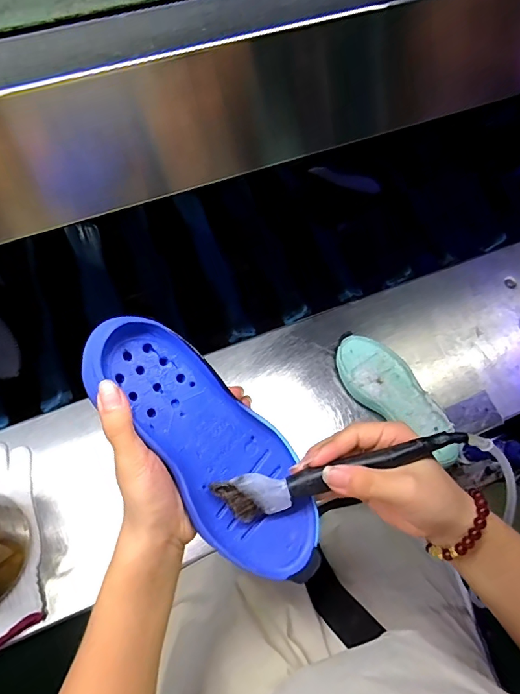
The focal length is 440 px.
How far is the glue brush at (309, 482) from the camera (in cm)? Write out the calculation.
Opposite edges: (226, 505), (468, 434)
Actual size across the view ~ 17.4 cm
Size in pixels = sqrt((468 - 226)**2 + (505 - 434)**2) = 252 px
Distance from the camera = focal length * actual size / size in pixels = 440 * 17.4 / 252 = 30.4 cm
